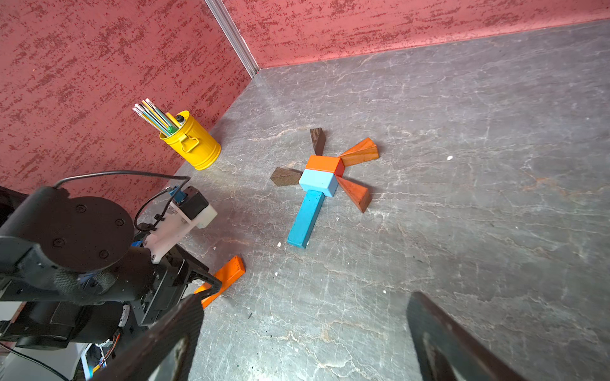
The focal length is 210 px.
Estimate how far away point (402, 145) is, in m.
0.357
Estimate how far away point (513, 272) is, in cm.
21.8
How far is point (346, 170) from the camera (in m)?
0.378
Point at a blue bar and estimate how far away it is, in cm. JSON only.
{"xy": [306, 218], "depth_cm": 34.2}
